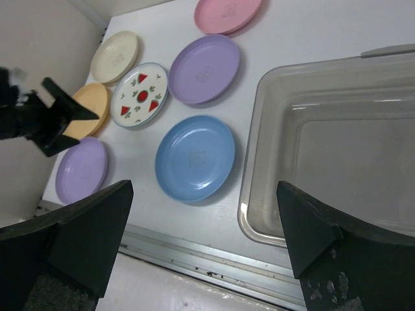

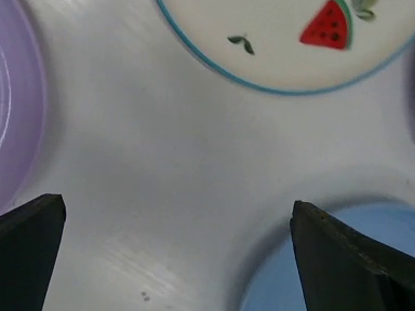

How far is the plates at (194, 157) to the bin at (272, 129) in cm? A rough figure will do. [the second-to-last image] The direct distance between the plates at (194, 157) and the bin at (272, 129) works out to 19 centimetres.
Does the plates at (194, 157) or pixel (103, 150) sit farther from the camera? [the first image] Between pixel (103, 150) and the plates at (194, 157), the one that lies farther from the camera is pixel (103, 150).
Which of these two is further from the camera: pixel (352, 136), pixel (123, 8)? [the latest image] Of the two, pixel (352, 136) and pixel (123, 8), the farther is pixel (352, 136).
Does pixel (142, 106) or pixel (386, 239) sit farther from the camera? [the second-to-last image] Given pixel (142, 106) and pixel (386, 239), the farther one from the lens is pixel (142, 106).
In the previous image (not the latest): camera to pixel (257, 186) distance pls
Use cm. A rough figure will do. The z-distance from the camera to pixel (257, 186) is 42 centimetres.
